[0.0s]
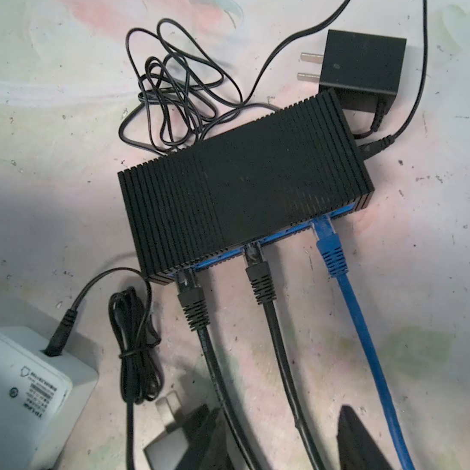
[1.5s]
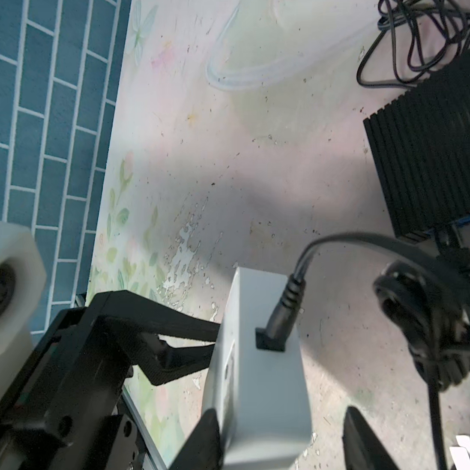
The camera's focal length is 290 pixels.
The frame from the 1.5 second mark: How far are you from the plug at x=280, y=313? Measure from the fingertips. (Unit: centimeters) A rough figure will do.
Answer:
3 cm
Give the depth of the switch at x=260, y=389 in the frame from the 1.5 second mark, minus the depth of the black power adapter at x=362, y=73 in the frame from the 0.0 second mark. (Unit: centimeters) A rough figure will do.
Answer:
-9 cm
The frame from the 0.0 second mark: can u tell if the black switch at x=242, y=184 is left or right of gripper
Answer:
Left
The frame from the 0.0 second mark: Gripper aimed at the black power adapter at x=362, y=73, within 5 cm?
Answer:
No
